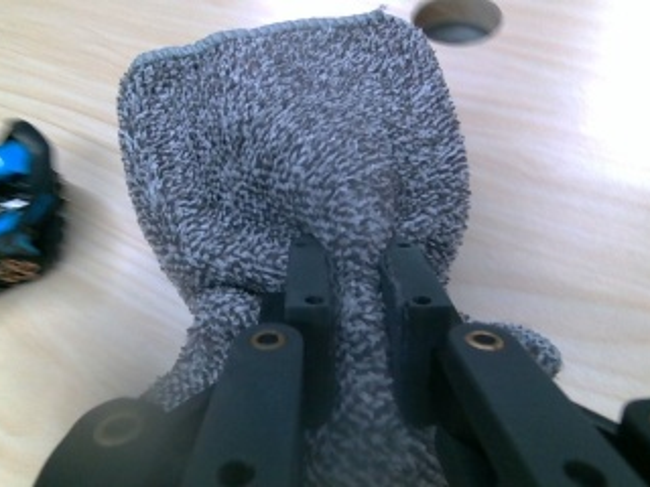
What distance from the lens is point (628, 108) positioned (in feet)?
0.676

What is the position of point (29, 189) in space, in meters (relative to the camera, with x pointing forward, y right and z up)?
(0.184, -0.127, 0.023)

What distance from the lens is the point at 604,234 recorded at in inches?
6.90

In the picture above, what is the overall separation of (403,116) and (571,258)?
0.096 m

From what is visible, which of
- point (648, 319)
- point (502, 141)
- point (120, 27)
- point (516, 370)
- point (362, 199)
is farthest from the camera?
point (120, 27)

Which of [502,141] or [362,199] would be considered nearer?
[362,199]

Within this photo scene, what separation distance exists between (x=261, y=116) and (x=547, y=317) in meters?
0.123

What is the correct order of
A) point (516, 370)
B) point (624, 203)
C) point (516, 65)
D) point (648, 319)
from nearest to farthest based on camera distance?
point (516, 370) → point (648, 319) → point (624, 203) → point (516, 65)

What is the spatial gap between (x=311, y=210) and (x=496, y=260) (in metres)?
0.101

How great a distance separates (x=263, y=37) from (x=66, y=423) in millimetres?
152

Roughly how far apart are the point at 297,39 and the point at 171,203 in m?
0.069

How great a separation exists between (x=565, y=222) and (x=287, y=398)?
0.529 feet

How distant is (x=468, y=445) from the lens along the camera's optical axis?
65 millimetres

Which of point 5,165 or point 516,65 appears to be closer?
point 5,165

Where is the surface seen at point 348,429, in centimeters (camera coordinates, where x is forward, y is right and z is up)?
(8.2, 0.4, -3.4)

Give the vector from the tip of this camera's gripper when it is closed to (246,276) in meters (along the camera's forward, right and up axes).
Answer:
(-0.013, -0.023, -0.001)

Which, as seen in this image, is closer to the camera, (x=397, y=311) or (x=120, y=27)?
(x=397, y=311)

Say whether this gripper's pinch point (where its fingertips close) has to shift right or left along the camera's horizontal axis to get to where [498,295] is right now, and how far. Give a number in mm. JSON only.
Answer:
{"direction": "right", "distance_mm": 60}

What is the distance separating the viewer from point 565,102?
21.2 cm

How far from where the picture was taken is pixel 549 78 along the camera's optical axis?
22.1 cm

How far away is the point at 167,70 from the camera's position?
0.122 meters

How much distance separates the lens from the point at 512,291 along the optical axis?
0.548 feet

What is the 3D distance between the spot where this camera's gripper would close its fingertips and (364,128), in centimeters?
3.7

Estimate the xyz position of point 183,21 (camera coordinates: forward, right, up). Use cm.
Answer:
(28.3, -9.2, 14.5)

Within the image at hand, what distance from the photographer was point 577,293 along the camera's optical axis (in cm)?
16.4

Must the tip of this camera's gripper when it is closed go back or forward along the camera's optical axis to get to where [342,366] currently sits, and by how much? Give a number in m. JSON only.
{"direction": "back", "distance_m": 0.026}

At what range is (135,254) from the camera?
193 millimetres
